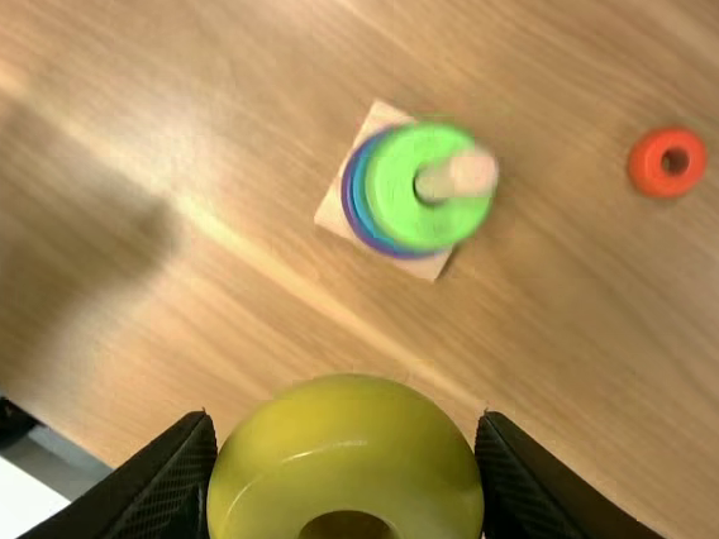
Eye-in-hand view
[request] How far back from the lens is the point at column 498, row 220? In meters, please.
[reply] It's roughly 0.322 meters from the lens.
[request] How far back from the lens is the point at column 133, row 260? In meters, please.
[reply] It's roughly 0.316 meters from the lens.
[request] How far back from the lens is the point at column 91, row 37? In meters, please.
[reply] It's roughly 0.296 meters from the lens.
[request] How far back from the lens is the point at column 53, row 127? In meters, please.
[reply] It's roughly 0.303 meters from the lens.
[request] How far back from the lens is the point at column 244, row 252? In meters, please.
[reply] It's roughly 0.319 meters from the lens.
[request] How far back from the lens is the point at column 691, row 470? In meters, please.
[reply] It's roughly 0.352 meters from the lens.
